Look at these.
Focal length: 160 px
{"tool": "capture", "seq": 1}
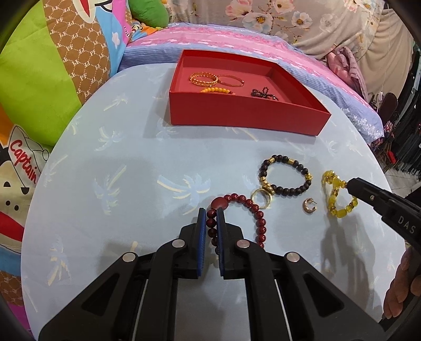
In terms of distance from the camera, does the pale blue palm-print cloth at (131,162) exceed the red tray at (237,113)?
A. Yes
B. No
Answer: B.
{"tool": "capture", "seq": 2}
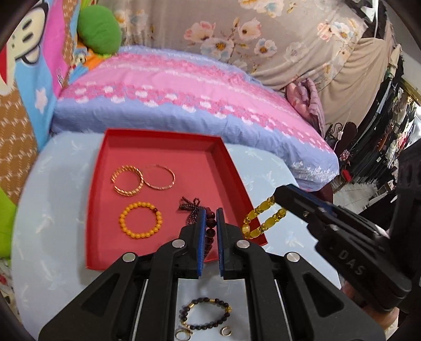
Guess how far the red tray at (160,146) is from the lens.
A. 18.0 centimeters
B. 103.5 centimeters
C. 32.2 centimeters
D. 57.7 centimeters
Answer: C.
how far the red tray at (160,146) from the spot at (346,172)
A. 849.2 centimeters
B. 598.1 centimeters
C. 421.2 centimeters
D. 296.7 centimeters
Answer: D.
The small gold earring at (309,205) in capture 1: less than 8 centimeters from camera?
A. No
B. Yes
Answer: A.
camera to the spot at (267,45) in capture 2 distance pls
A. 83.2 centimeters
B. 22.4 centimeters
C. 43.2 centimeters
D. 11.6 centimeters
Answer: A.
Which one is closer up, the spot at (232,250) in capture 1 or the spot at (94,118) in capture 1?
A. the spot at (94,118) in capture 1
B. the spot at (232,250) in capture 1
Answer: B.
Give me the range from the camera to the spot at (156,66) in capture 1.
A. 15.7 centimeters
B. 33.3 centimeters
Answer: B.
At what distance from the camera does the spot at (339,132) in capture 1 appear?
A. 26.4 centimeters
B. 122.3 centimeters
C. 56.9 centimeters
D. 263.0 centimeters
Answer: A.
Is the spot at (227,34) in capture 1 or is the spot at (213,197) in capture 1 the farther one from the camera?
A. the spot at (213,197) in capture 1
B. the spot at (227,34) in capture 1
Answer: B.
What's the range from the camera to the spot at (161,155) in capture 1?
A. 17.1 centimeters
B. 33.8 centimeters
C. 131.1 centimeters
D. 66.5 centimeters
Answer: A.
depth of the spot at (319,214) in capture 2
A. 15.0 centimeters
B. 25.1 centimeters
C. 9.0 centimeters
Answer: C.
